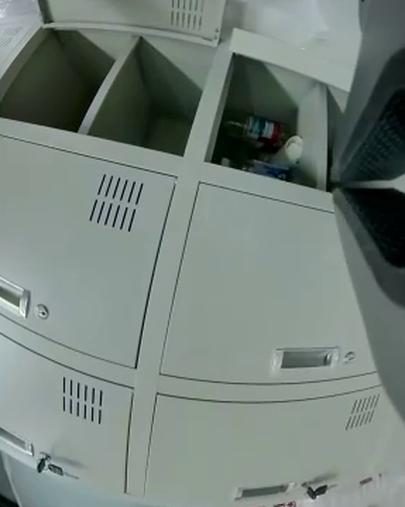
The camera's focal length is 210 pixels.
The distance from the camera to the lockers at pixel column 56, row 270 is 27.6 centimetres.
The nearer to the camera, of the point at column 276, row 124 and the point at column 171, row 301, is the point at column 171, row 301.
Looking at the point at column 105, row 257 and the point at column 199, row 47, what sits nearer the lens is the point at column 105, row 257.
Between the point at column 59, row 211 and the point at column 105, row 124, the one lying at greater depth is the point at column 105, row 124.
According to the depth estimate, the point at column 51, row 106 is 43.8 centimetres from the camera.
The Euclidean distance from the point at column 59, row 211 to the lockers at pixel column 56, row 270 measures 8.0 centimetres.
